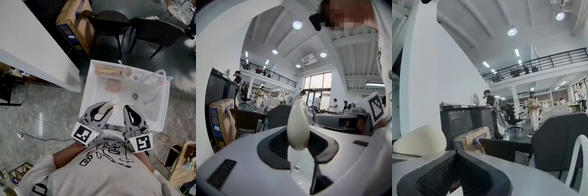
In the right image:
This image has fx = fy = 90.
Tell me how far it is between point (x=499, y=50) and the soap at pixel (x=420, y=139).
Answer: 6432 millimeters
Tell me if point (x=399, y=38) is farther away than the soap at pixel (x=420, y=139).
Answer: yes
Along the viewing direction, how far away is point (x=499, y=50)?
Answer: 5755 millimeters
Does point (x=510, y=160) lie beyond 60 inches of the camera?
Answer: no
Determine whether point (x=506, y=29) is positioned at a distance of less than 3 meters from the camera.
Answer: no
